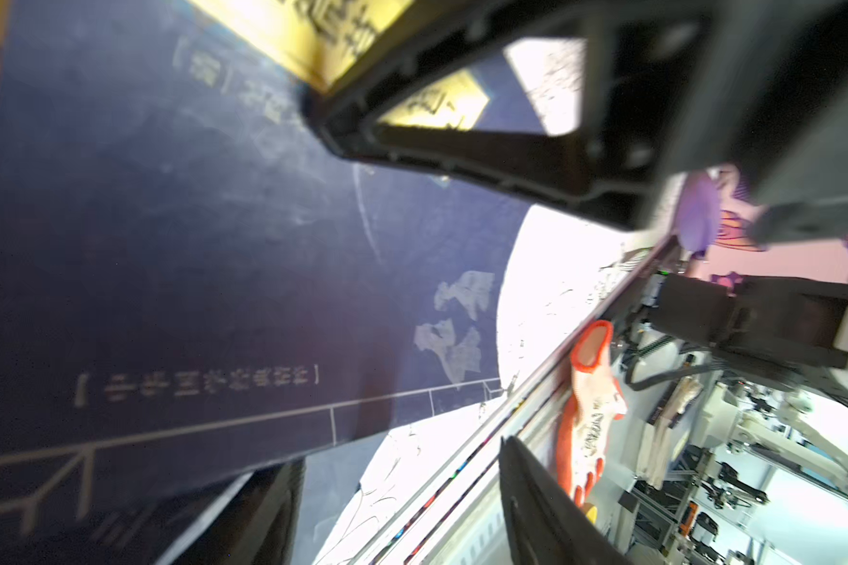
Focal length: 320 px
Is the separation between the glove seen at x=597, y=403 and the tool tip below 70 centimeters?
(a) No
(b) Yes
b
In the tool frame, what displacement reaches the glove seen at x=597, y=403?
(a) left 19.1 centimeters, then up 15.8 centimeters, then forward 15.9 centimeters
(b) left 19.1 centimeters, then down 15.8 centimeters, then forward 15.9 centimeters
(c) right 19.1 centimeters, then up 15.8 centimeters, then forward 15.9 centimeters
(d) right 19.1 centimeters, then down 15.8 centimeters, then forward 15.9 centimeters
d
